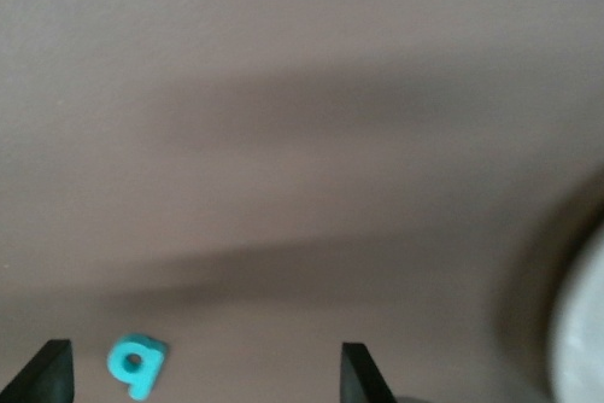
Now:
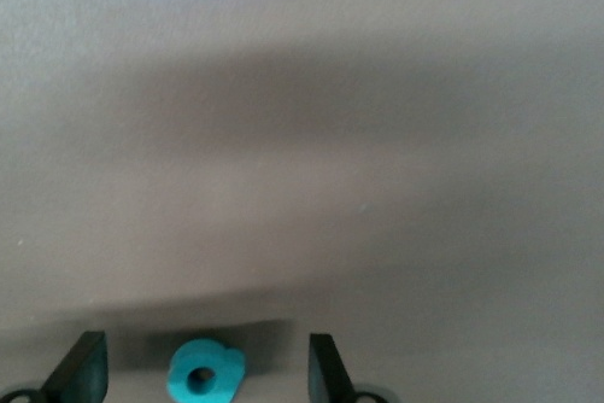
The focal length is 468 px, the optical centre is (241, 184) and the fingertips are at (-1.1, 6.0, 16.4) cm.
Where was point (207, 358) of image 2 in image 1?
[136, 347]
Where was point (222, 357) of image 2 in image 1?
[147, 346]
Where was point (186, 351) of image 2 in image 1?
[123, 341]
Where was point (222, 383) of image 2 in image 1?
[148, 365]
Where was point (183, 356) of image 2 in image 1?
[121, 345]
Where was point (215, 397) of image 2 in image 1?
[143, 375]
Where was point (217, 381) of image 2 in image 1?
[144, 364]
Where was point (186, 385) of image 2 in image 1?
[122, 366]
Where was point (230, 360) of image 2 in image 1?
[153, 348]
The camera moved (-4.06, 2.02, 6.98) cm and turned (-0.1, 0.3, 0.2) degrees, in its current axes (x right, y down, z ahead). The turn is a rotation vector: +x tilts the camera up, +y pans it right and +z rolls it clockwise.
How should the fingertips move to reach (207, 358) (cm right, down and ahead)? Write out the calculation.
In image 1: (136, 347)
Lens distortion: small
Corrected for the turn = (136, 347) rotated by (0.1, -0.3, -0.2) degrees = (134, 347)
Parallax in x = 134 - 207 = -73 px
Pixels from centre = 134 - 241 = -107 px
Depth = (focal length · move right - pixels from centre · move ahead) / parallax = (468 · (-4.06) - (-107) · 6.98) / (-73) = (-1900.08 - (-746.86)) / (-73) = -1153.22 / (-73) = 15.8 cm
Right of the camera = (x - centre x) · depth / focal length = (207 - 241) · 15.8 / 468 = -1.1 cm
Down from the camera = (y - centre y) · depth / focal length = (358 - 184) · 15.8 / 468 = 5.9 cm
From the fingertips = (right, down, depth) - fingertips = (-1.1, 5.9, 15.8) - (-1.1, 6.0, 16.4) = (0.0, -0.1, -0.6) cm
Is that point where the fingertips would close? yes
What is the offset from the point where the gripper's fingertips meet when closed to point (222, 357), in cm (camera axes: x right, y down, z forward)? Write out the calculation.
In image 1: (147, 346)
Lens distortion: small
Corrected for the turn = (147, 346) rotated by (0.1, -0.3, -0.2) degrees = (145, 346)
Parallax in x = 145 - 222 = -77 px
Pixels from centre = 145 - 241 = -96 px
Depth = (focal length · move right - pixels from centre · move ahead) / parallax = (468 · (-4.06) - (-96) · 6.98) / (-77) = (-1900.08 - (-670.08)) / (-77) = -1230 / (-77) = 16.0 cm
Right of the camera = (x - centre x) · depth / focal length = (222 - 241) · 16.0 / 468 = -0.6 cm
Down from the camera = (y - centre y) · depth / focal length = (357 - 184) · 16.0 / 468 = 5.9 cm
From the fingertips = (right, down, depth) - fingertips = (-0.6, 5.9, 16.0) - (-1.1, 6.0, 16.4) = (0.5, -0.1, -0.4) cm
Is that point where the fingertips would close? yes
